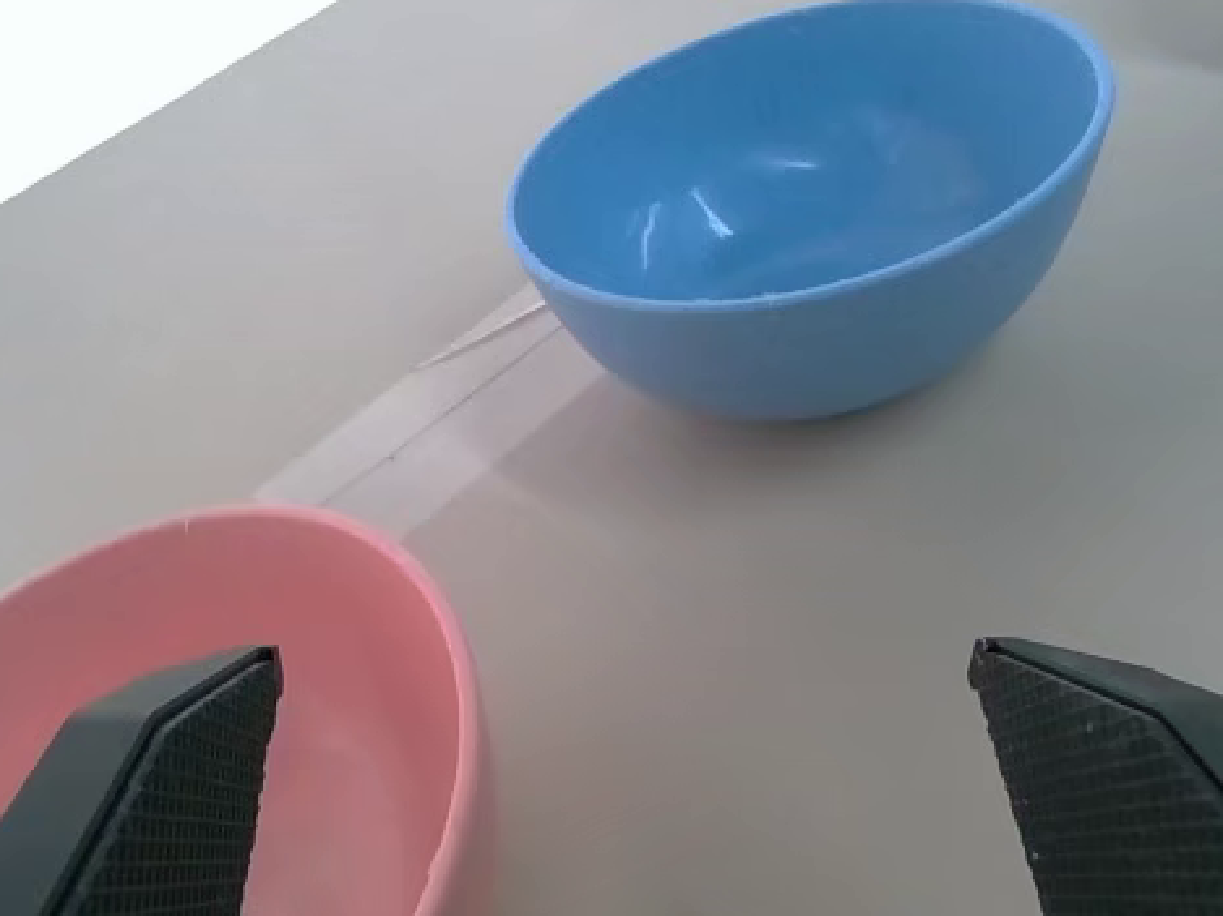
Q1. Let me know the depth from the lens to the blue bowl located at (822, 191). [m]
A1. It's about 0.300 m away.

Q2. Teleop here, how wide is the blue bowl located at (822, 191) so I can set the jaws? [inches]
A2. About 4.9 in.

